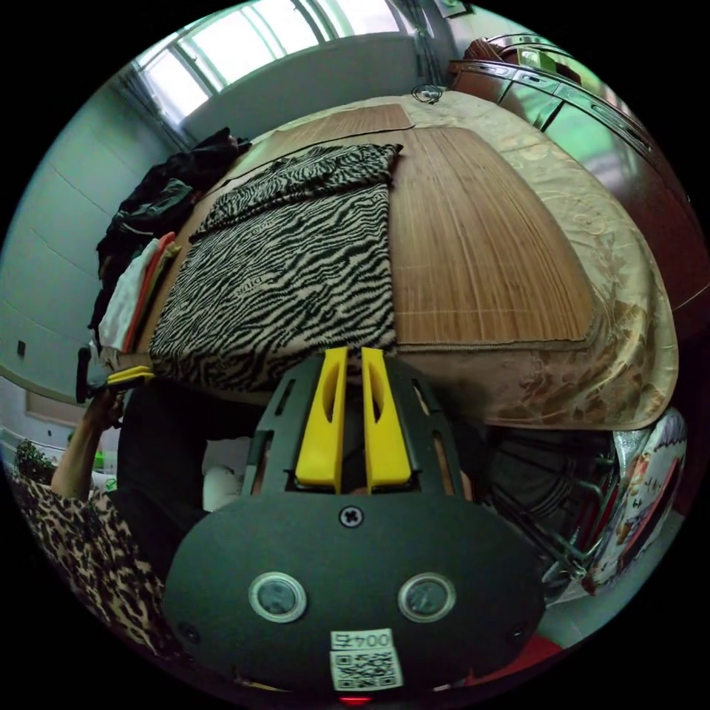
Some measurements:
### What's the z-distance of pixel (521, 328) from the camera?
roughly 18 cm

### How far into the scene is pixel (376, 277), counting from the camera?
roughly 24 cm

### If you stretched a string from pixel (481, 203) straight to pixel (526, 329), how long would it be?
roughly 23 cm

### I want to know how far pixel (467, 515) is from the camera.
roughly 4 cm

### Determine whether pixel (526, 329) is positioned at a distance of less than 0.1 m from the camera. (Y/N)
N

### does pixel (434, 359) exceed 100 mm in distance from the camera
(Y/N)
Y

